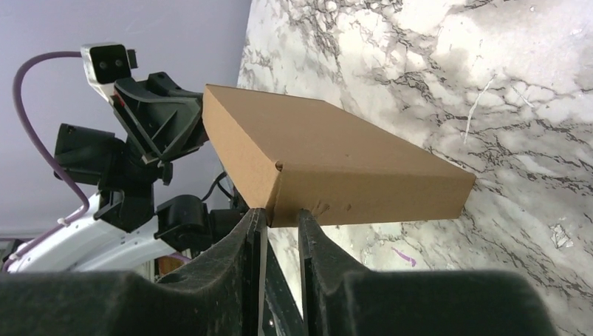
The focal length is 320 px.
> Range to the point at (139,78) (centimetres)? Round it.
around 65 centimetres
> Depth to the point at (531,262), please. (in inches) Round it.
around 7 inches
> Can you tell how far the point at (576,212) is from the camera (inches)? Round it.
around 6 inches
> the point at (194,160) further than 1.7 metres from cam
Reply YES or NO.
NO
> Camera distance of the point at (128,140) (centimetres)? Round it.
around 39 centimetres
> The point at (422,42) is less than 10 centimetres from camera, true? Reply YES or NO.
NO
